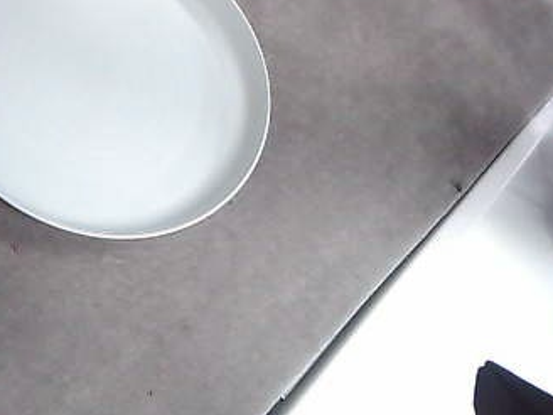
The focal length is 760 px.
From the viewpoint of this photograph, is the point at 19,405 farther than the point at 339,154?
No

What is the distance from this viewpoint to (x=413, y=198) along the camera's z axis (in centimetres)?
48.3

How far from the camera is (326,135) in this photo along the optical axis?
470 mm

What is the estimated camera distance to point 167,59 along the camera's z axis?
0.432m

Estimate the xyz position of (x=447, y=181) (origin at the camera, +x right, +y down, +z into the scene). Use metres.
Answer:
(0.108, -0.017, 0.499)

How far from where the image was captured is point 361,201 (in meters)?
0.465

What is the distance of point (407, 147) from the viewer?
49.4cm

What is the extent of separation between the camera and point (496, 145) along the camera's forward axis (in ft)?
1.732

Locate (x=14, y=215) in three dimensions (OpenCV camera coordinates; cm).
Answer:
(-12.9, 0.4, 36.9)

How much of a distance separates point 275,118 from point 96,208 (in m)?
0.128

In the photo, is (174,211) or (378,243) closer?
(174,211)

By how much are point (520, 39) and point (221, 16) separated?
24.3cm

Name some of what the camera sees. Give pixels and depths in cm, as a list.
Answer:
- plate [96,73]: 40.9 cm

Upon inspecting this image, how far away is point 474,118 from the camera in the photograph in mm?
528

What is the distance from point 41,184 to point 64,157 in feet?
0.065

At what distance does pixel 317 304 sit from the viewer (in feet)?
1.407

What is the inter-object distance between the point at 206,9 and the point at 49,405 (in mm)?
240

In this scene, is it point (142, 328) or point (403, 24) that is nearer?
point (142, 328)
